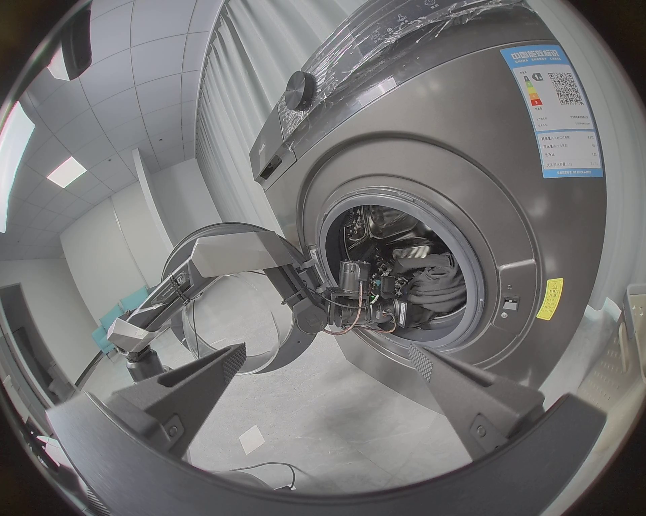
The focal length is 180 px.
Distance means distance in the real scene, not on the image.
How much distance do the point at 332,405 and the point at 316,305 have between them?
503 mm

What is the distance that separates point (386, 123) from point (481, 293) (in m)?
0.222

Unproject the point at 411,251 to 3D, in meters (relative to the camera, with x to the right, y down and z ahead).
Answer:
(0.292, -0.022, 0.540)

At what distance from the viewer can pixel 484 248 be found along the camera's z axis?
0.145m

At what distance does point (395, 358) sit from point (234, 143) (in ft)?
6.978

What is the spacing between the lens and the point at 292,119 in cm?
22.9

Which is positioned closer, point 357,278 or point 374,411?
point 357,278

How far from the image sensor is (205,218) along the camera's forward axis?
134.55 inches

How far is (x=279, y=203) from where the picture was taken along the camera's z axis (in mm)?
418

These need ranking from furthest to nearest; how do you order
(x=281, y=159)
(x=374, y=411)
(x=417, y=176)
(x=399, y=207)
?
(x=374, y=411) > (x=281, y=159) > (x=399, y=207) > (x=417, y=176)

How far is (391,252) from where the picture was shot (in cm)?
61.9

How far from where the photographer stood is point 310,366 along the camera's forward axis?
72.7cm

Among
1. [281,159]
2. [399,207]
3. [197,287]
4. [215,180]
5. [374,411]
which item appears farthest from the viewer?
[215,180]

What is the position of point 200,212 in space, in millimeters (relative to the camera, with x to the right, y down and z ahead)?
(-2741, -1021, 3359)

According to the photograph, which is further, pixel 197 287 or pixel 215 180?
pixel 215 180

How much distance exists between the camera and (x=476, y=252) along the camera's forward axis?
0.505ft

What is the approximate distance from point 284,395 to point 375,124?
0.891m

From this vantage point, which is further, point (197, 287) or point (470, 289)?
point (197, 287)

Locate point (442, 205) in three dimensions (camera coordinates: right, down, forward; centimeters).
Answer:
(13.0, -5.7, 16.2)

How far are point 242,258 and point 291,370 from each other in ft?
2.390

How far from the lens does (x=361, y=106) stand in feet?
0.505

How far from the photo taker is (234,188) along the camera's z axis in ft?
6.757

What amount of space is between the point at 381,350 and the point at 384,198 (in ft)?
1.254
